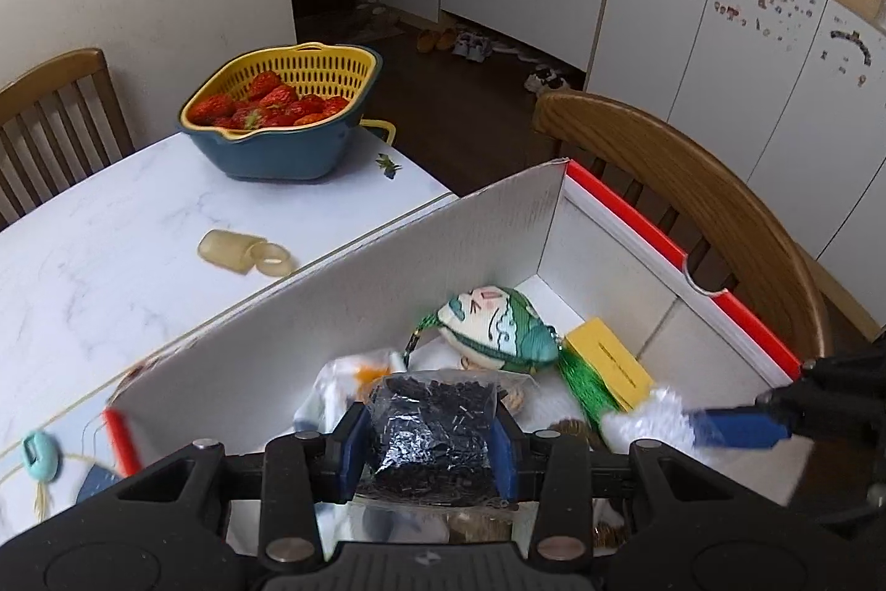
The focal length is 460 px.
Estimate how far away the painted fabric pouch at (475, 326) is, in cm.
27.5
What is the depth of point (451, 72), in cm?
210.1
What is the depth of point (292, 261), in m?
0.342
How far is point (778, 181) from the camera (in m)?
1.293
